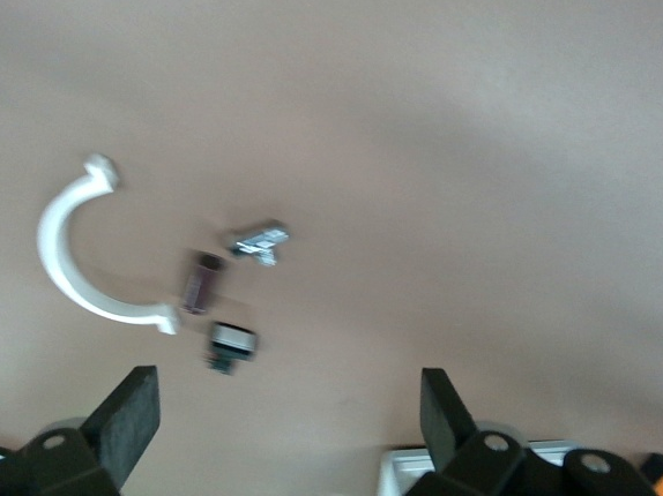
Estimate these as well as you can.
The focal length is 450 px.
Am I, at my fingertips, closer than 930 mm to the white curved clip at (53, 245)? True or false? true
